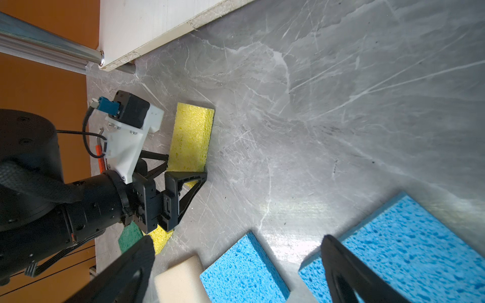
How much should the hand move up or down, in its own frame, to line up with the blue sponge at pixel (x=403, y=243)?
3.4 cm down
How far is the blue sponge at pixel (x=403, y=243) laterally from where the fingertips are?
12.9 cm to the right
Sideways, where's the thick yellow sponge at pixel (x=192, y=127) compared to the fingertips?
7.4 cm to the left
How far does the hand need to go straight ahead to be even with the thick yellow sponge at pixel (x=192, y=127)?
19.5 cm
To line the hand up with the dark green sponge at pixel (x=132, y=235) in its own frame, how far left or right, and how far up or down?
23.9 cm to the left; 24.8 cm down
